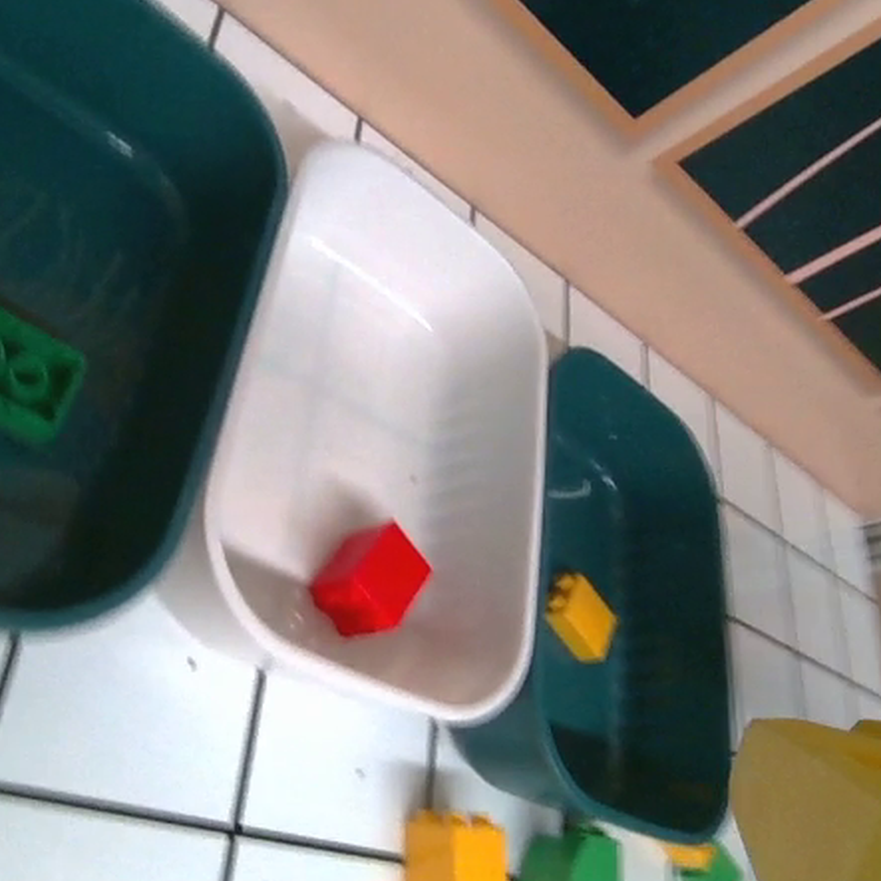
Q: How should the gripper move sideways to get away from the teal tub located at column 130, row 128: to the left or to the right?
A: Right
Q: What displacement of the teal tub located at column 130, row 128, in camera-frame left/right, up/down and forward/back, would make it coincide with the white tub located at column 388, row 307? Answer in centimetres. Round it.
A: 12 cm right / 6 cm down / 9 cm forward
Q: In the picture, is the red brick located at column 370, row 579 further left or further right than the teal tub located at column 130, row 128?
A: Right
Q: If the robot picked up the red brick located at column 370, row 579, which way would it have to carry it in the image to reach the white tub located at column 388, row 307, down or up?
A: Up
